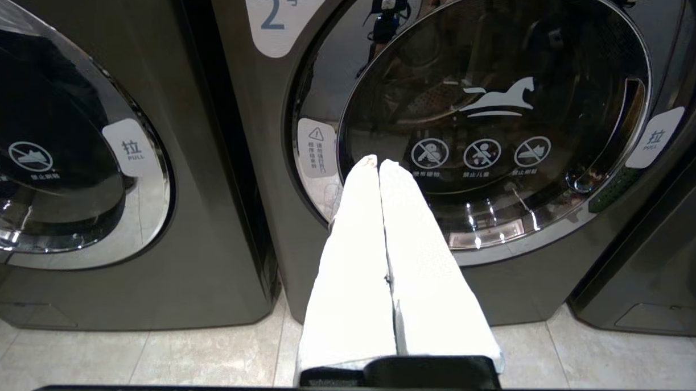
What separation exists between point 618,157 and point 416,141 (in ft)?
0.977

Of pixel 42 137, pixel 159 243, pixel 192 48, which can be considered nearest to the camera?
pixel 192 48

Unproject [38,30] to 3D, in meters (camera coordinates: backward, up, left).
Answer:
(-0.411, 0.184, 0.346)

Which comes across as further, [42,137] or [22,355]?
[22,355]

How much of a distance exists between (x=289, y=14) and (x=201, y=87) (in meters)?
0.179

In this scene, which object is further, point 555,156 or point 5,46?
point 555,156

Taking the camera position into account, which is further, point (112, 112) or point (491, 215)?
point (491, 215)

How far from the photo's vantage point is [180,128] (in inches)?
20.52

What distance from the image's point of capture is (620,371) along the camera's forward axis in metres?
0.850

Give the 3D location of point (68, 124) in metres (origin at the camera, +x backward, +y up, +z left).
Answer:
(-0.502, 0.097, 0.383)

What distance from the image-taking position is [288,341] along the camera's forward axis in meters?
0.926

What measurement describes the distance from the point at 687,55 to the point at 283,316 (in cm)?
91.5

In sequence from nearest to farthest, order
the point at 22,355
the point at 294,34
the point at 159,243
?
the point at 294,34
the point at 159,243
the point at 22,355

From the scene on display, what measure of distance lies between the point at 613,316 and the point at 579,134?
0.582 m

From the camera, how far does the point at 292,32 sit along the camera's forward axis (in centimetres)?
40.8

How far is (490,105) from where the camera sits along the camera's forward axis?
1.597ft

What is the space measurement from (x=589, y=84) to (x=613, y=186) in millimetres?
201

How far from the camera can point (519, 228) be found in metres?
0.643

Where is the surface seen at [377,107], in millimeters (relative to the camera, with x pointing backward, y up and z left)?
(-484, 115, -38)

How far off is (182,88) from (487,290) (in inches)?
27.02

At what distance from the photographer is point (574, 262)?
73.9cm

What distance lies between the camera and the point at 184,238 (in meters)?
0.679

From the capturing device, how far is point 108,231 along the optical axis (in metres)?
0.646
